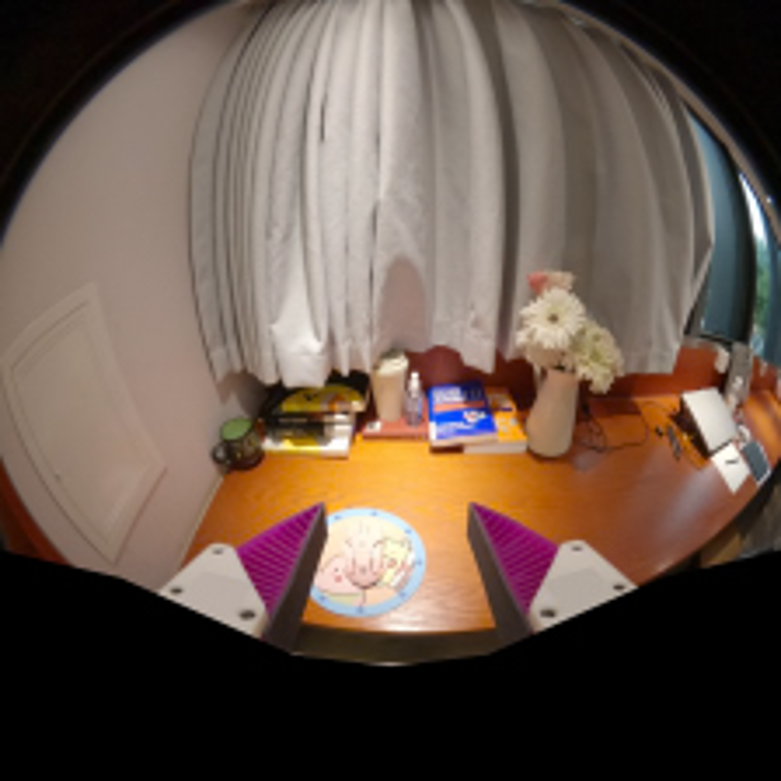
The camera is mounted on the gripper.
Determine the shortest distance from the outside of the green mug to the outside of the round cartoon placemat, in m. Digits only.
0.235

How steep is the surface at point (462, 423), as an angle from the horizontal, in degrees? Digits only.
6

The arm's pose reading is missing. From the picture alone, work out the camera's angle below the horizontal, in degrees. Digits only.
33

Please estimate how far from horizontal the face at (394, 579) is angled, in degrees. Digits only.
2

